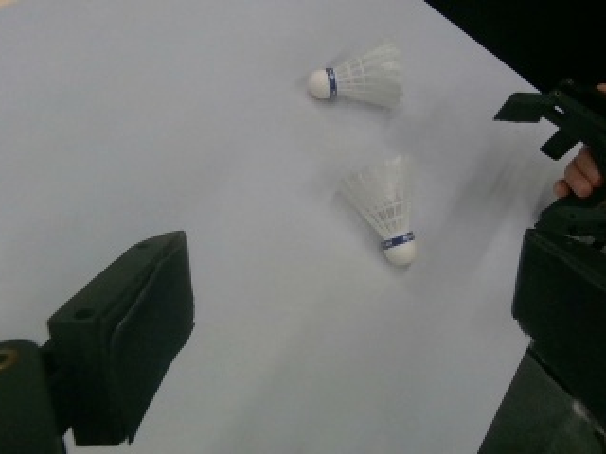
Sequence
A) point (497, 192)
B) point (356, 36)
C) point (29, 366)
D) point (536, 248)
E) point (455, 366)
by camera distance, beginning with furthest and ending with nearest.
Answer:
point (356, 36) → point (497, 192) → point (455, 366) → point (536, 248) → point (29, 366)

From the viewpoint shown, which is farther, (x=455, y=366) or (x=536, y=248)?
(x=455, y=366)

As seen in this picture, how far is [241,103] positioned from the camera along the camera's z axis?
355 mm

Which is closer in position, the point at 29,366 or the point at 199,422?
the point at 29,366

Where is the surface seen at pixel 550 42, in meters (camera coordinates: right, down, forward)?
(0.380, -0.284, 0.618)

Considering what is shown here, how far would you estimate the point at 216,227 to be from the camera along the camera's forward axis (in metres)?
0.302

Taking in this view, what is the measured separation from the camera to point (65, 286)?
0.853 ft

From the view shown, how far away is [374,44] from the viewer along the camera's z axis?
430 mm

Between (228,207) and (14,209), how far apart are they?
0.139 m

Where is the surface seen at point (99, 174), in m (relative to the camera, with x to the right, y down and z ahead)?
(-0.145, -0.037, 0.296)

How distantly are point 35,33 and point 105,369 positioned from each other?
367 mm

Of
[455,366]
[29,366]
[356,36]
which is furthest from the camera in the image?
[356,36]

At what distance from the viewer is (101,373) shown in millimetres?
64

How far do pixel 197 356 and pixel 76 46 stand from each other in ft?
0.875

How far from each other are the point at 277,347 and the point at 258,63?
254mm

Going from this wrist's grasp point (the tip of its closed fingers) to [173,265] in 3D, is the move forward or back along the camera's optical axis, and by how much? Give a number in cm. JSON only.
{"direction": "back", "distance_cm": 2.7}

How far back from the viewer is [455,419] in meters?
0.289

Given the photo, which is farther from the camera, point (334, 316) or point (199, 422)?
point (334, 316)

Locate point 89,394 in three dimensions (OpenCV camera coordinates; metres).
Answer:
(-0.034, 0.026, 0.065)

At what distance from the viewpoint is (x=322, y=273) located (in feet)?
1.015

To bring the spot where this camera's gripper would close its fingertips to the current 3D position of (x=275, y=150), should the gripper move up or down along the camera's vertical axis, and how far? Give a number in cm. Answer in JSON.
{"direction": "up", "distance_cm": 7.1}

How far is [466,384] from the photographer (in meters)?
0.302

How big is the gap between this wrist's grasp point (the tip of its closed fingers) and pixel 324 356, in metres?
0.190

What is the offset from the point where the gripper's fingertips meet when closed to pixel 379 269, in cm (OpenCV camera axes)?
(4.8, 2.6, 21.0)

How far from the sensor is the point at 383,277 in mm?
321

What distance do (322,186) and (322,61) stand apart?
0.463 ft

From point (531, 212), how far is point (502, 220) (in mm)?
38
